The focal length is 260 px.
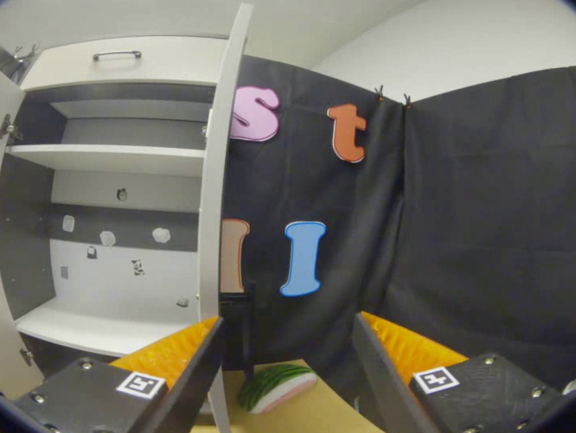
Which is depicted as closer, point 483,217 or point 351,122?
point 483,217

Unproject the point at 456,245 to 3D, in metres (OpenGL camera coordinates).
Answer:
(0.599, -0.118, -0.768)

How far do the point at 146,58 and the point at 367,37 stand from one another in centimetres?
197.1

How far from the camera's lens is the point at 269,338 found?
85.8 centimetres

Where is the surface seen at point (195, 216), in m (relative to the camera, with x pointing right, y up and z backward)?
(-0.247, -0.001, -0.651)

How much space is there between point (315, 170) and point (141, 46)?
68.0 centimetres

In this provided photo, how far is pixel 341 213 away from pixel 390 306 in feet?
1.674

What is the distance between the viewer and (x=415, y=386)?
0.065 m

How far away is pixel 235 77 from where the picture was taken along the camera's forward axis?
0.187m

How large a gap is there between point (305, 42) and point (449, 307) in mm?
2533

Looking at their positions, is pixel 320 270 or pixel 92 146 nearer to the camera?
pixel 92 146

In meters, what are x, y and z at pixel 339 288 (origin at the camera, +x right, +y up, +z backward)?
(0.196, -0.313, -0.933)

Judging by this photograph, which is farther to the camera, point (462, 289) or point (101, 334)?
point (462, 289)

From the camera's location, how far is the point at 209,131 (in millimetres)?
183

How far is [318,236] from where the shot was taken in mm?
887

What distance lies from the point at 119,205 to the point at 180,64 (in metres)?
0.427

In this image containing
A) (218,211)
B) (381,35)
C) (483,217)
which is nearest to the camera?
(218,211)

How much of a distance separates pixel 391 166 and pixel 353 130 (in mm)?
232

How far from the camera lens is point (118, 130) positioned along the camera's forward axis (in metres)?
0.550

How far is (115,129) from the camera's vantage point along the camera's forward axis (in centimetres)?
54.7

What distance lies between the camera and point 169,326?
0.588m

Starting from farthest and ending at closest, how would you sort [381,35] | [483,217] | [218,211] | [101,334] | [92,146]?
[381,35], [483,217], [101,334], [92,146], [218,211]

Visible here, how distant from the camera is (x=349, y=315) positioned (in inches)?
38.01
